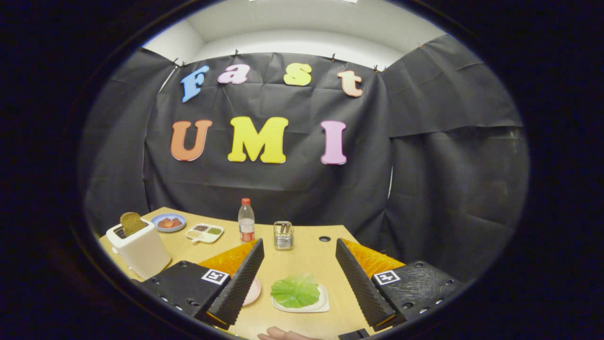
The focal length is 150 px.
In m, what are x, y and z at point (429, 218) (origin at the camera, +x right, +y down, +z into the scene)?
(0.665, 0.282, 0.579)

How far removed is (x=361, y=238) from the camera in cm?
97.4

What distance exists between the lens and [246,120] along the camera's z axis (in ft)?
2.770

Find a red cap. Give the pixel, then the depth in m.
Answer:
(246, 201), 0.504 m

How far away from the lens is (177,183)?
752mm

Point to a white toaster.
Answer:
(140, 248)

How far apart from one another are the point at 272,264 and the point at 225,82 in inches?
49.17

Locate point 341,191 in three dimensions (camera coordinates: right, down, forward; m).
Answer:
(0.235, 0.144, 0.985)

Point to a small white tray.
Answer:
(322, 305)

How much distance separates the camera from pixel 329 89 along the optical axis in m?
0.898

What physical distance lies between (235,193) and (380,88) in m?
1.373

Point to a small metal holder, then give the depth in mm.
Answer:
[283,234], 524 mm

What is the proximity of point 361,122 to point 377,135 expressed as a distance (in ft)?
0.498

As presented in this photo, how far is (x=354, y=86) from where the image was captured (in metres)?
0.907

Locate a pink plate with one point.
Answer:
(253, 291)

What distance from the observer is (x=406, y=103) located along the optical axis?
73.5cm

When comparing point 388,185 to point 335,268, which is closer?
point 335,268

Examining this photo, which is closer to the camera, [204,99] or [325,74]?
[204,99]

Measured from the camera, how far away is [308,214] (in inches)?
37.73

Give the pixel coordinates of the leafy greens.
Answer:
[296,290]

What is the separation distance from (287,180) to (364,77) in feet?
3.576

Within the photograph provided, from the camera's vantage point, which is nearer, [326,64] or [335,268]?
[335,268]

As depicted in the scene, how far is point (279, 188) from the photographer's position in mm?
907
